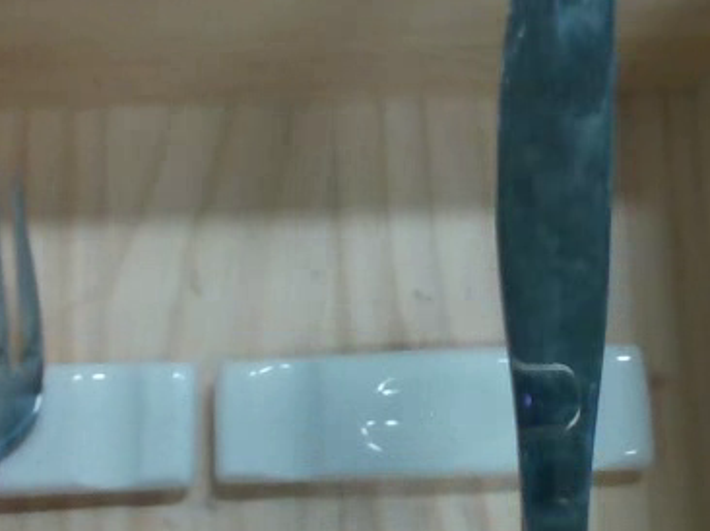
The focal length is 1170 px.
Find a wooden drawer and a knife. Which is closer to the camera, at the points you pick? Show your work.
Wooden drawer: at (243, 117), depth ~ 34.2 cm
Knife: at (557, 84), depth ~ 17.0 cm
Depths: 17.0 < 34.2
Closer: knife
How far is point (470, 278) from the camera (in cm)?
33.1
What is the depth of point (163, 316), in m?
0.328
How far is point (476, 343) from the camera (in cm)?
32.6
